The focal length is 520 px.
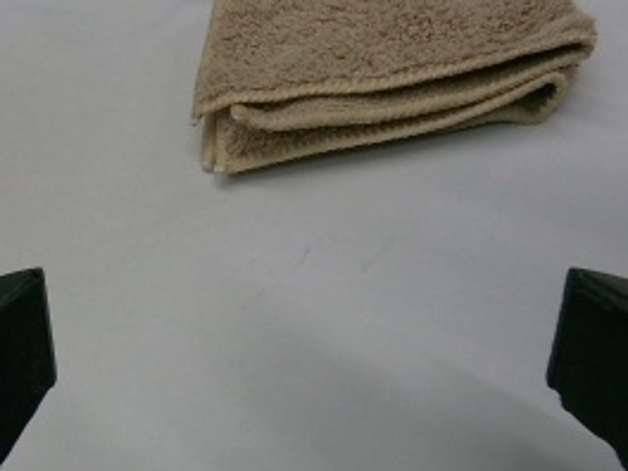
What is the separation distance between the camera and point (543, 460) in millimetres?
115

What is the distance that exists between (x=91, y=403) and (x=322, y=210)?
91mm

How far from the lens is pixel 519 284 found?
0.14 metres

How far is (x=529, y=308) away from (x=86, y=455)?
12.1 cm

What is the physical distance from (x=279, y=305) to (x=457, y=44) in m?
0.10

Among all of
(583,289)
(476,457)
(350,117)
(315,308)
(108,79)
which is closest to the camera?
(583,289)

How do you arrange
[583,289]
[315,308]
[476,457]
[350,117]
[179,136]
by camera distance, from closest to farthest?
[583,289]
[476,457]
[315,308]
[350,117]
[179,136]

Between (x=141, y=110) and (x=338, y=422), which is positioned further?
(x=141, y=110)

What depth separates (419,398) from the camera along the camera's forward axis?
0.417 ft

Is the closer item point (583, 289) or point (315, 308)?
point (583, 289)

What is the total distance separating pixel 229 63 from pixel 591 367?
0.519 ft

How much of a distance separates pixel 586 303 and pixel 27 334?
0.287 ft

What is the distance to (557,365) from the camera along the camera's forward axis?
9.2 centimetres

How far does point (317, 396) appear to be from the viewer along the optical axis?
0.13 meters

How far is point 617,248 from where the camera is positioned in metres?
0.14

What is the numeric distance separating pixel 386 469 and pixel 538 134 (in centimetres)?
11.5

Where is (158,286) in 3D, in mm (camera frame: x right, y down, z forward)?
(-50, 16, 160)

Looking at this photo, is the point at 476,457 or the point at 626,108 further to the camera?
the point at 626,108

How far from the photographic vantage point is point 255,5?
0.22 meters

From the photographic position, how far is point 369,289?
0.15 meters

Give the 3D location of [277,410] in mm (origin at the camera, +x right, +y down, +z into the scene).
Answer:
(-10, 44, 130)

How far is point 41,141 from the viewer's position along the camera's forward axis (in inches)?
8.71

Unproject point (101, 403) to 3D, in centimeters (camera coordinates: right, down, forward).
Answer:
(-6.0, 4.7, 13.8)
